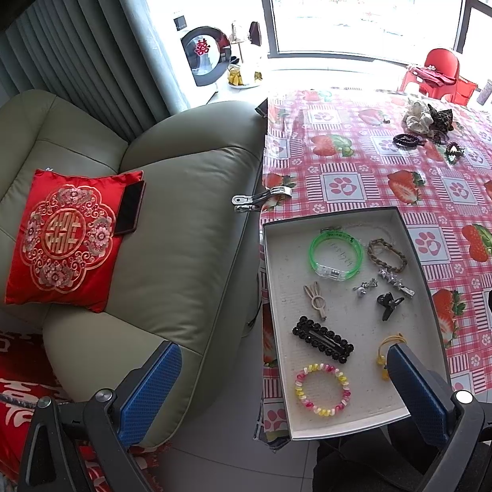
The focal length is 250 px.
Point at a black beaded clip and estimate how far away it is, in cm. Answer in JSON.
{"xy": [314, 334], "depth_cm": 30.3}
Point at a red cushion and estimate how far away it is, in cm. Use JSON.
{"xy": [70, 254], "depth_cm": 44.2}
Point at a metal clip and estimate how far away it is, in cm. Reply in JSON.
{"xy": [243, 204], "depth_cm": 42.7}
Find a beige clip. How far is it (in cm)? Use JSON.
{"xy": [312, 290], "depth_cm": 33.0}
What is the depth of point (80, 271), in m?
0.451
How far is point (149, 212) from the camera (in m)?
0.540
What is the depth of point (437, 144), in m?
0.440
